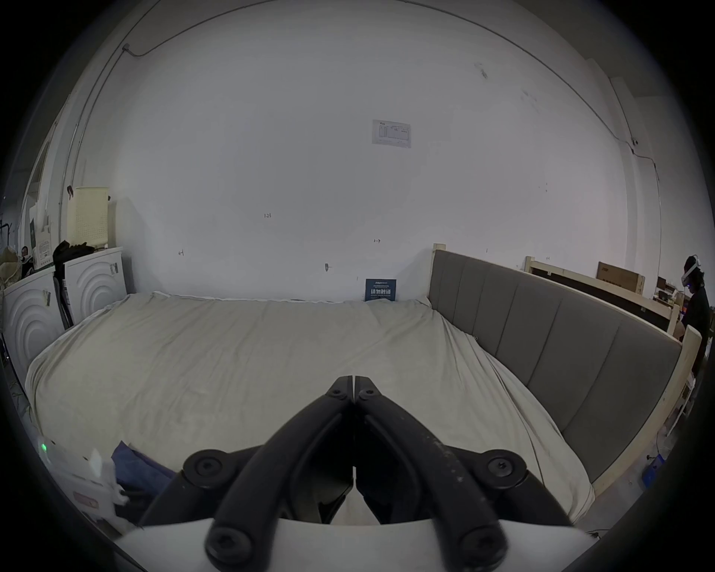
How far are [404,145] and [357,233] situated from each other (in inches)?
23.26

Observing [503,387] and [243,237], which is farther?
[243,237]

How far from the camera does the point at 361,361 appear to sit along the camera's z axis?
0.594 m

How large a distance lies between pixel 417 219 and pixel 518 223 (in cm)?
79.6

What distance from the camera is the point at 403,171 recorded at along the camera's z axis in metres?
1.053

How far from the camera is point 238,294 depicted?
45.21 inches

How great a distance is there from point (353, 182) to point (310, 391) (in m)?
1.007

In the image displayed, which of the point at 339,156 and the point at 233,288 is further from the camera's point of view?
the point at 233,288

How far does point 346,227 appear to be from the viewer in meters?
1.114

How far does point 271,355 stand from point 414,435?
623 mm

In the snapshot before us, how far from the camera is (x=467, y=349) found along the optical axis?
605mm

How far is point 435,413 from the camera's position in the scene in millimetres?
398

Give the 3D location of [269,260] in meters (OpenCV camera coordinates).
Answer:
(-0.495, -0.149, 1.120)

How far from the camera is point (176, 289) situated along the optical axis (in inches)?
43.30

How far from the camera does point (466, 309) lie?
735 mm

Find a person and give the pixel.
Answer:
[697,306]

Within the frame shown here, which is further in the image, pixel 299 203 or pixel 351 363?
pixel 299 203

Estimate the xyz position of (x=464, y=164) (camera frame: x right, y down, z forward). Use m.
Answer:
(0.652, -0.747, 1.053)
